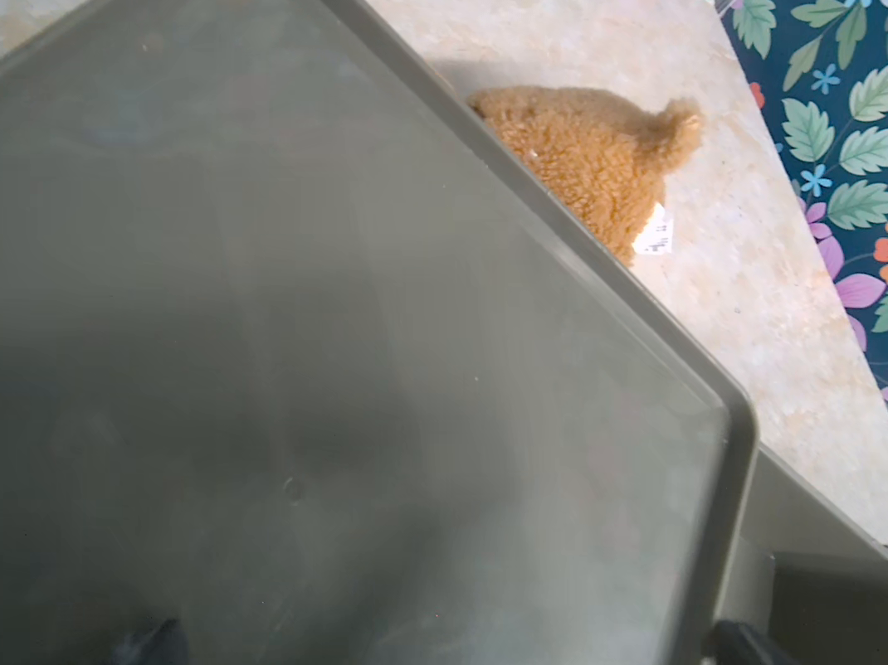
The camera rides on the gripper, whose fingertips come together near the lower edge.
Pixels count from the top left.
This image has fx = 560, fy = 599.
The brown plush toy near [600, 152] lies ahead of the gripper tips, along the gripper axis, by 24.4 centimetres.
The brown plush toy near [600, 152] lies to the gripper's right.
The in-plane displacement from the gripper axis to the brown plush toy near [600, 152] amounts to 7.7 centimetres to the right and 3.7 centimetres up.
